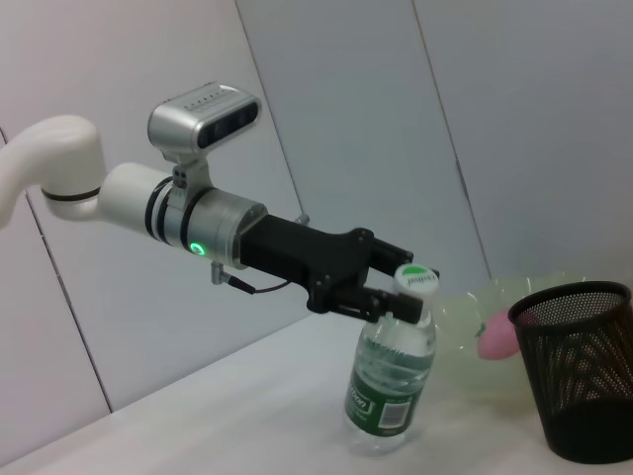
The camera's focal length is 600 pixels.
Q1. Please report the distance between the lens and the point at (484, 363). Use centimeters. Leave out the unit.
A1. 58.9

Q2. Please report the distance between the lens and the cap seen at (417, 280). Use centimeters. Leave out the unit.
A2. 43.9

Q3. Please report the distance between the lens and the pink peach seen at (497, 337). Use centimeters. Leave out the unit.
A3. 56.2

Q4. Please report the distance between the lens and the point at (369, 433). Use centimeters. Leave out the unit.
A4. 49.4

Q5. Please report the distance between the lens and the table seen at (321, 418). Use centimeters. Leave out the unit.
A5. 62.9

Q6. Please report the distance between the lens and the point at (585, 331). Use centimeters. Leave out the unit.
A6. 39.2

